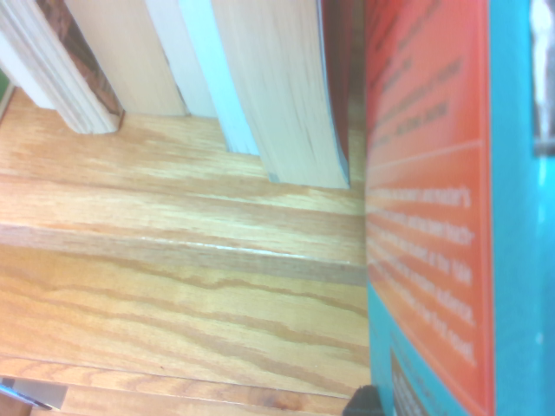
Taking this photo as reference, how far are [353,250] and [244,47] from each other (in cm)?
7.5

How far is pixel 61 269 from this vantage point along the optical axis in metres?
0.52

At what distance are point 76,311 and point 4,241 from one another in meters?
0.34

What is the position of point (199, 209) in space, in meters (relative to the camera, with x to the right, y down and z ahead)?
(-0.027, 0.002, 0.183)

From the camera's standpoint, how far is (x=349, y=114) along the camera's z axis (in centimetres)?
20.0

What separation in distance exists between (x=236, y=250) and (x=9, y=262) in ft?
1.41

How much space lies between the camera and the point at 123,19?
0.16 m

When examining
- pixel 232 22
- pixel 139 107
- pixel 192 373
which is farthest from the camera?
pixel 192 373

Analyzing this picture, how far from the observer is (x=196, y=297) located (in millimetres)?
511

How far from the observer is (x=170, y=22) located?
15.8cm

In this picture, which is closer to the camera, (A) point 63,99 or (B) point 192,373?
(A) point 63,99

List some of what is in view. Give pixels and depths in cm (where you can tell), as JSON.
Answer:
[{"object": "shelf board", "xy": [173, 287], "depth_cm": 51.6}, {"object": "orange-red back cover", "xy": [433, 217]}]

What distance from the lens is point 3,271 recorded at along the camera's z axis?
0.52 meters

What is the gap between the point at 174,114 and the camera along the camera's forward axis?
0.20m

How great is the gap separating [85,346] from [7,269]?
114mm

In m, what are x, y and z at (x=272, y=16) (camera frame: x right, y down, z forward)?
(-0.002, -0.048, 0.135)

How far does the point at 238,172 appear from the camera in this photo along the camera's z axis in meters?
0.19

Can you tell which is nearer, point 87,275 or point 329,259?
point 329,259
